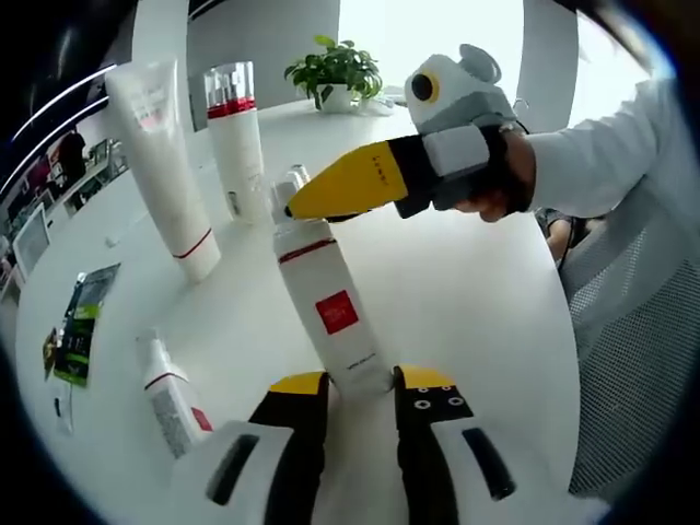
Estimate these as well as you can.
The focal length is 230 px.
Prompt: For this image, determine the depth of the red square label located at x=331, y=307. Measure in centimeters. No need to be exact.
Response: about 10 cm

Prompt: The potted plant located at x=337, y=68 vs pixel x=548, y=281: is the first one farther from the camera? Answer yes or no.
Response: yes

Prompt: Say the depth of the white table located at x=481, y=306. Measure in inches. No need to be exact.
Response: about 6 in

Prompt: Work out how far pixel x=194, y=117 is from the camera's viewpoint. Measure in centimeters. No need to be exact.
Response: about 202 cm

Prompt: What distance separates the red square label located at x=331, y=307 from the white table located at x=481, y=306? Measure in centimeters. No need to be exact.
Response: about 13 cm

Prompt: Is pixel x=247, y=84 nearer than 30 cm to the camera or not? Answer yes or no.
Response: yes

